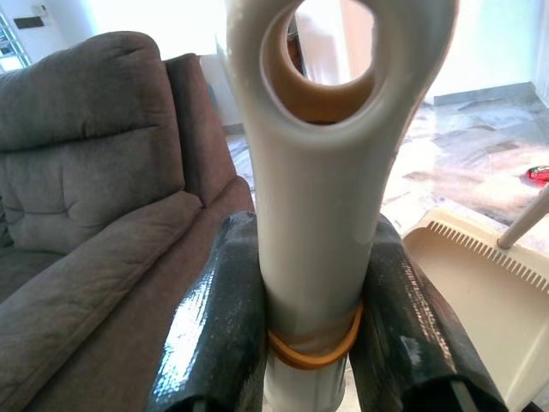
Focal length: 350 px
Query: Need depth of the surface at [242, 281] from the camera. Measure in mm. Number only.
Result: 61
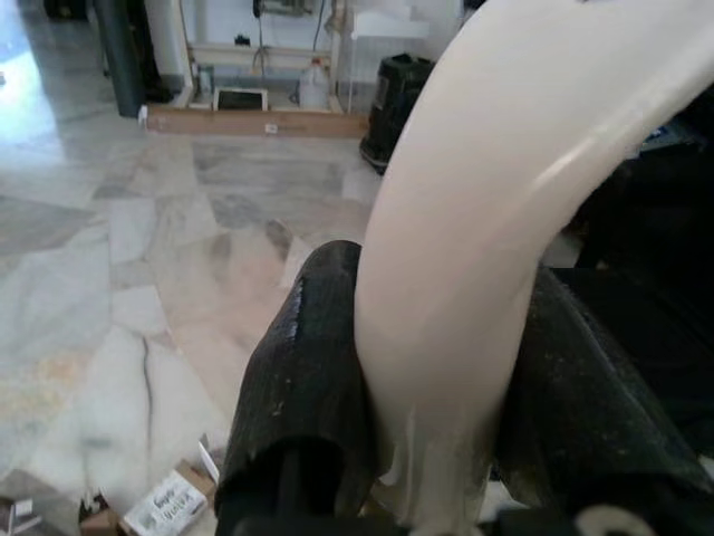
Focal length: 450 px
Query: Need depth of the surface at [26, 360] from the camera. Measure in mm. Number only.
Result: 914
